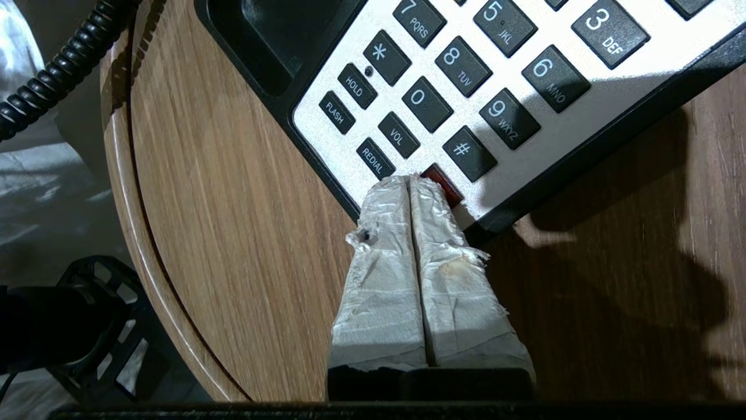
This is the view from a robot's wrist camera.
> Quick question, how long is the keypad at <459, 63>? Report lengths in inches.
At its longest, the keypad at <459, 63> measures roughly 0.5 inches.
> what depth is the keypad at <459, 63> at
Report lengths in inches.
From where the picture was taken, the keypad at <459, 63> is about 4.0 inches away.
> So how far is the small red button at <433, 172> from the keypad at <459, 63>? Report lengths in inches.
The straight-line distance between the small red button at <433, 172> and the keypad at <459, 63> is 1.2 inches.
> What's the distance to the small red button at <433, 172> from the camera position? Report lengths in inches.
Measured from the camera, the small red button at <433, 172> is 4.5 inches away.
